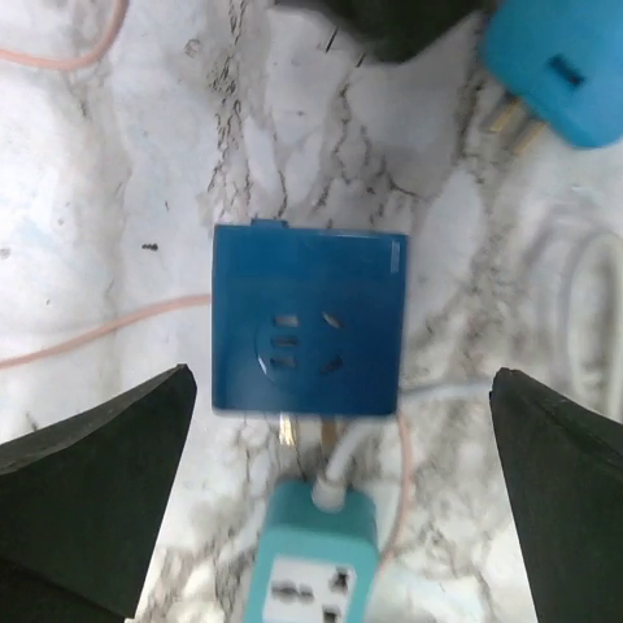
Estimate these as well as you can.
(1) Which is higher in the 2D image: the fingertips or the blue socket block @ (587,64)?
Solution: In the 2D image, the blue socket block @ (587,64) appears higher than the fingertips.
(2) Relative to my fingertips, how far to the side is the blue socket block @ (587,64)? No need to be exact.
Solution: Best guess: 8 cm right.
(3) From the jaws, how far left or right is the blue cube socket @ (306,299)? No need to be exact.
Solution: 1 cm left, more or less.
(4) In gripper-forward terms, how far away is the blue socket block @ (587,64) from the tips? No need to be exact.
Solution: Estimated 10 cm.
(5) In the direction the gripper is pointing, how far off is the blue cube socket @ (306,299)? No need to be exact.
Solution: Roughly 2 cm ahead of the tips.
